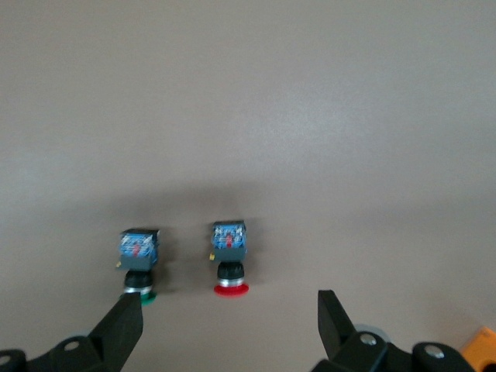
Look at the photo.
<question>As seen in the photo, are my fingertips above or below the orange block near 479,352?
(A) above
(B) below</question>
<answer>A</answer>
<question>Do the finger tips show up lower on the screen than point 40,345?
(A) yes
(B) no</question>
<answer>B</answer>
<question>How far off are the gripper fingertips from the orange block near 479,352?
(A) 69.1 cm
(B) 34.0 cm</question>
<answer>B</answer>
